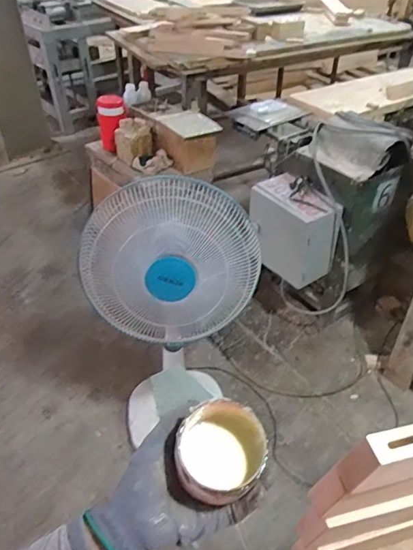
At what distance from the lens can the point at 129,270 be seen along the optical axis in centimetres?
111.4

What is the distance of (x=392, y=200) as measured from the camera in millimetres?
1754

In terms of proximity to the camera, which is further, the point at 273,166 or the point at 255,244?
the point at 273,166

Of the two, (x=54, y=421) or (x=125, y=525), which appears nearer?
(x=125, y=525)

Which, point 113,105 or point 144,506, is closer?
point 144,506

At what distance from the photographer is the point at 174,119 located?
1940 millimetres

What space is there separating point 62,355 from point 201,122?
3.684 feet

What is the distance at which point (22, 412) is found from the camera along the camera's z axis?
5.635 feet

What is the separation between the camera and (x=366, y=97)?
7.094 ft

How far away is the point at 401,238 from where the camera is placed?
81.17 inches

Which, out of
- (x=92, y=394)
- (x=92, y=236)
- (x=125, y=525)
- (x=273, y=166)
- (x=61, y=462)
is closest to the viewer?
(x=125, y=525)

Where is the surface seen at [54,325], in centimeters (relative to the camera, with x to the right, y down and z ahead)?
(-66.7, 22.0, 205.7)

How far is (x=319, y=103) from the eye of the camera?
2.05 meters

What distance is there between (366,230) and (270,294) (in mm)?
652

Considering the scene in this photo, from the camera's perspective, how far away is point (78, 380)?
1.87 meters

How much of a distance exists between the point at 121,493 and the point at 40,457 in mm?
1372

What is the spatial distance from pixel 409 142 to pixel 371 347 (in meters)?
0.87

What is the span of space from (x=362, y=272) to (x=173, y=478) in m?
1.66

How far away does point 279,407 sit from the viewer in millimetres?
1697

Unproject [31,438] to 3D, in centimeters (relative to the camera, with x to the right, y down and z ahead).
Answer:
(-61.0, 57.2, 164.7)

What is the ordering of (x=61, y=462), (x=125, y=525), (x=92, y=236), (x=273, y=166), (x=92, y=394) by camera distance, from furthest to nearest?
1. (x=273, y=166)
2. (x=92, y=394)
3. (x=61, y=462)
4. (x=92, y=236)
5. (x=125, y=525)

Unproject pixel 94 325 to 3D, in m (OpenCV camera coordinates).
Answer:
(-0.490, 0.220, 2.046)

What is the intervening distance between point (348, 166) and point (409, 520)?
52.55 inches
